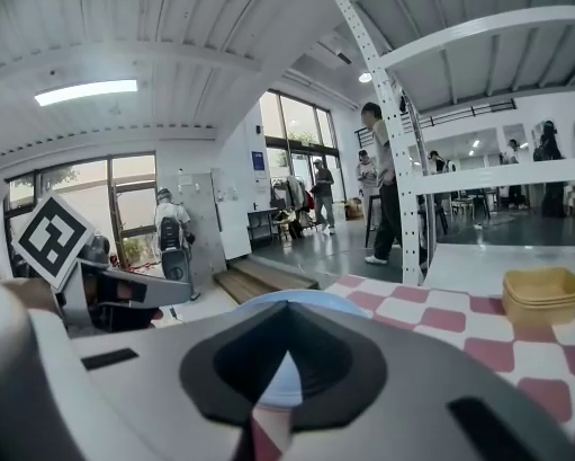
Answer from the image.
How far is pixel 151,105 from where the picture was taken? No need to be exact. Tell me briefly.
Looking through the camera, pixel 151,105 is about 6 feet away.

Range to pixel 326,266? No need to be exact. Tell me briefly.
Looking through the camera, pixel 326,266 is about 6 feet away.

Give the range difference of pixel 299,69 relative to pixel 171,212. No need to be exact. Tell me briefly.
With pixel 171,212 set to zero depth, pixel 299,69 sits at 5 feet.

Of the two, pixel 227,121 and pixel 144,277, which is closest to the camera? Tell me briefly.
Comparing how far pixel 227,121 and pixel 144,277 are from the camera, the nearer is pixel 144,277.

